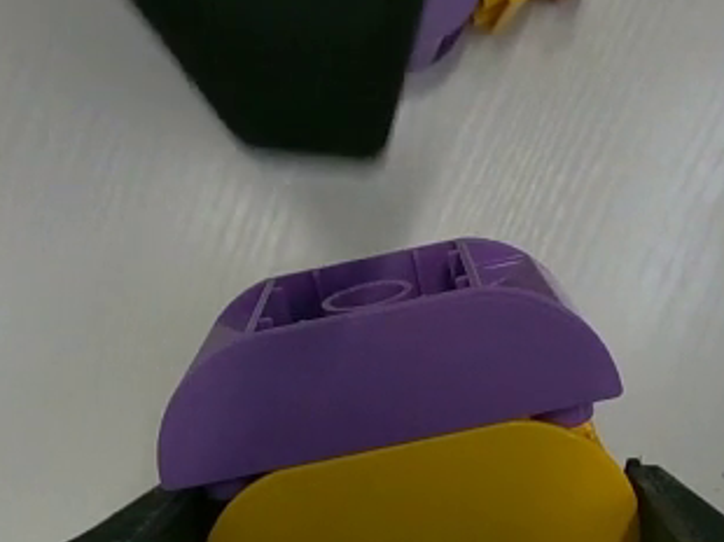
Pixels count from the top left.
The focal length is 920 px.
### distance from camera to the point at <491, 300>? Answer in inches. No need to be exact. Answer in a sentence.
Measured from the camera, the point at <491, 300> is 4 inches away.

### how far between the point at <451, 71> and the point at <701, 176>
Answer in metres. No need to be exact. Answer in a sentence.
Measured in 3D, the distance from the point at <451, 71> to the point at <701, 176> is 0.08 metres.

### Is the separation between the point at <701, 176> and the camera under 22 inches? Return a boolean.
true

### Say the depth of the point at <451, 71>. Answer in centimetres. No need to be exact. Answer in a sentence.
From the lens, the point at <451, 71> is about 25 centimetres away.

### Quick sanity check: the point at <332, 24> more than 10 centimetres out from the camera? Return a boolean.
false

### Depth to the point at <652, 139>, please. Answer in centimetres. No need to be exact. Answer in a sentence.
In this image, the depth of the point at <652, 139> is roughly 25 centimetres.

